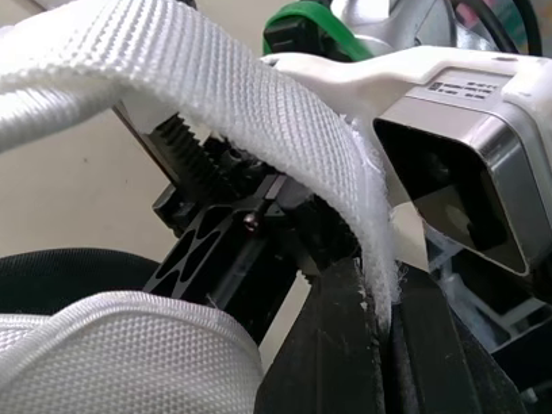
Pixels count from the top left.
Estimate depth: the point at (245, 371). 11.6 cm
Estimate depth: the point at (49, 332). 9.8 cm
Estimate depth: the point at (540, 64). 10.4 cm
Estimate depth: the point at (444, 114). 11.2 cm
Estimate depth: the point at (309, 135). 8.1 cm
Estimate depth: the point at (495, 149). 10.1 cm
